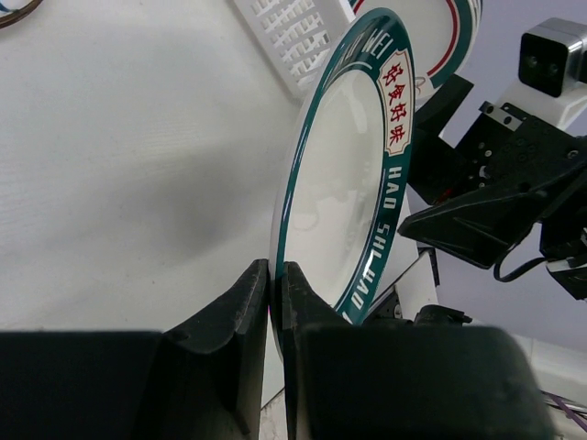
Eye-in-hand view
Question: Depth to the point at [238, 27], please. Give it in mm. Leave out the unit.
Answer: 428

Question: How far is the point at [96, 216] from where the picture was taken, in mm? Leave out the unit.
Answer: 295

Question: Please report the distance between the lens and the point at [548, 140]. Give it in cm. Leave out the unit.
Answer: 23.9

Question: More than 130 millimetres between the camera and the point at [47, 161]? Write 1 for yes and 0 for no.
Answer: 1

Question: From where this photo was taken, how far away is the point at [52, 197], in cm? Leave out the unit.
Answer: 27.2

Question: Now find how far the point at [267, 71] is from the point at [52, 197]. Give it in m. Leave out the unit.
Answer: 0.301

